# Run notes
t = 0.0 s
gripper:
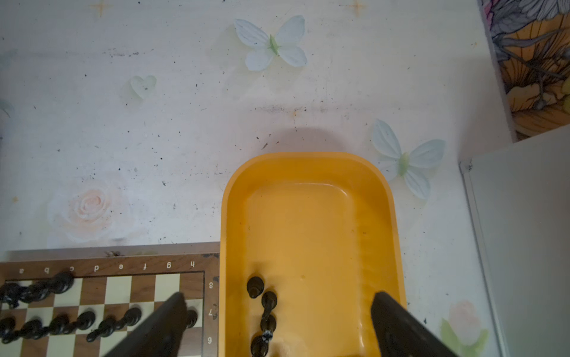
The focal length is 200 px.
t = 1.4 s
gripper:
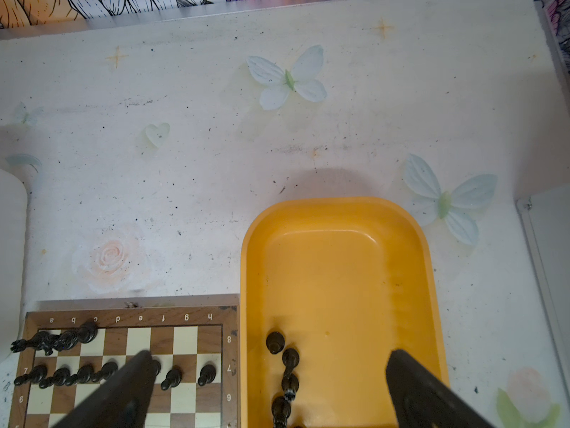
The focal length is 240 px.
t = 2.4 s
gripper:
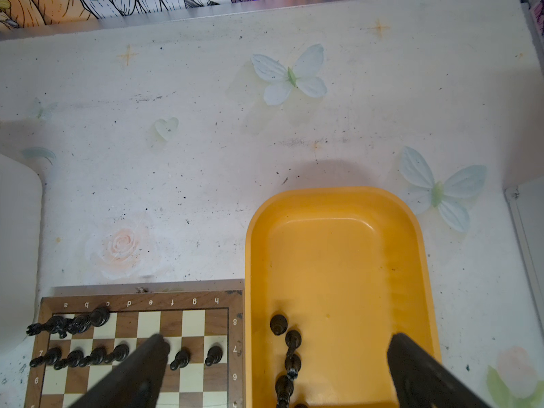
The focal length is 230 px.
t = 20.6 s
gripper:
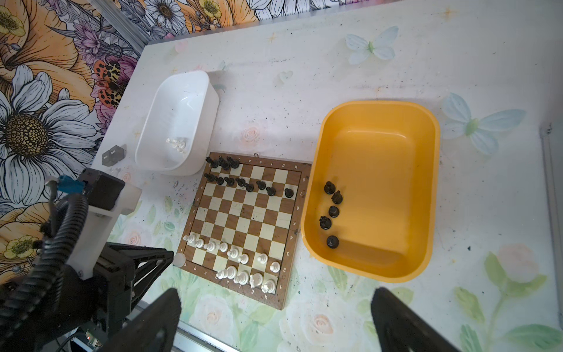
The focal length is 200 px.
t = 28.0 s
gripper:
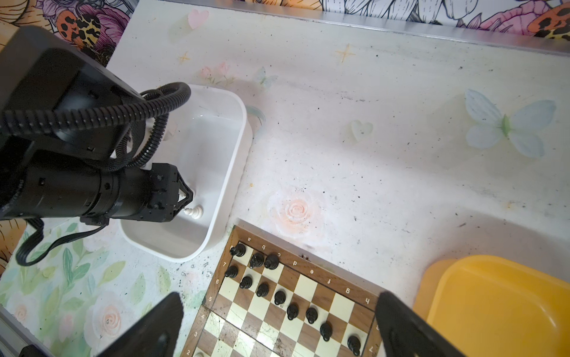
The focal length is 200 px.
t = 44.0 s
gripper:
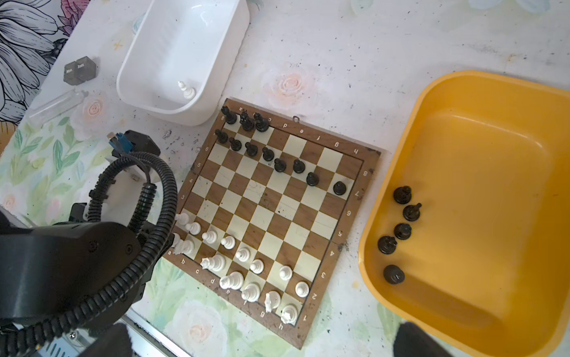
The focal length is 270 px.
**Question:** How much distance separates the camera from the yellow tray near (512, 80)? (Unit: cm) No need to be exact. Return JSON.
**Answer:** {"result_cm": 29}

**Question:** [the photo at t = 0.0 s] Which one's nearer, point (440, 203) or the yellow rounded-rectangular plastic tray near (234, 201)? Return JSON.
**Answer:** {"result": "yellow rounded-rectangular plastic tray near (234, 201)"}

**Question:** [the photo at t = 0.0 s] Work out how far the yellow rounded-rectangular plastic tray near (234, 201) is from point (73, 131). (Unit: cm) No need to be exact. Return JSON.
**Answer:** {"result_cm": 24}

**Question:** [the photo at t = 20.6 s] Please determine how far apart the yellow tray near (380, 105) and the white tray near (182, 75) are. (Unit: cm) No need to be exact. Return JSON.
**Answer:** {"result_cm": 47}

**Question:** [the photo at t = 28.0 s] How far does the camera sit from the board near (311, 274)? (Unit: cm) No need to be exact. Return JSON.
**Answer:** {"result_cm": 28}

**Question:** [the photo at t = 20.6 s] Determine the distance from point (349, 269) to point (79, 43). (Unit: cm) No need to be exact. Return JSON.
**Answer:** {"result_cm": 94}

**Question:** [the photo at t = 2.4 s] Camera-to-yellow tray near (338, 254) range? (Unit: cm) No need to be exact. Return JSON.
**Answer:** {"result_cm": 26}

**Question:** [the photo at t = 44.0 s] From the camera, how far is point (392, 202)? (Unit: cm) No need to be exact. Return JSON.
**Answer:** {"result_cm": 34}

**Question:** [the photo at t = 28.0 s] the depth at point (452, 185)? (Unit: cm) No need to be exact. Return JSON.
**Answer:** {"result_cm": 28}

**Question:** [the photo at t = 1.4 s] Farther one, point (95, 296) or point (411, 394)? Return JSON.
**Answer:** {"result": "point (95, 296)"}

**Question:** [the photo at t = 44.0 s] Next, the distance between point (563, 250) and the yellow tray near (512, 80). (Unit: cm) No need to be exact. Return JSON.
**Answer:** {"result_cm": 16}

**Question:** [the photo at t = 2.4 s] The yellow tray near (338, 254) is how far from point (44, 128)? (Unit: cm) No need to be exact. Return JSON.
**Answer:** {"result_cm": 45}

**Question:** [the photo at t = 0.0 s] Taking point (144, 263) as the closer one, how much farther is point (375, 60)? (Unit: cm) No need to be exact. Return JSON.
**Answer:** {"result_cm": 8}

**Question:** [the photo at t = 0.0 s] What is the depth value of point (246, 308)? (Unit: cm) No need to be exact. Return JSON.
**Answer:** {"result_cm": 22}

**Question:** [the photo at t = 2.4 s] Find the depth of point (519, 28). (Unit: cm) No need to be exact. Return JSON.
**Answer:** {"result_cm": 32}

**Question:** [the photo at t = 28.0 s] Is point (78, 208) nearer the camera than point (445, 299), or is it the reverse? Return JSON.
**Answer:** {"result": "point (78, 208)"}

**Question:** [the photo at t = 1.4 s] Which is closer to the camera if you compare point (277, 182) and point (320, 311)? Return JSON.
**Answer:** {"result": "point (320, 311)"}

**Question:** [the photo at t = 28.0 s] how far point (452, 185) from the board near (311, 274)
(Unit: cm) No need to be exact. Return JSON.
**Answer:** {"result_cm": 23}

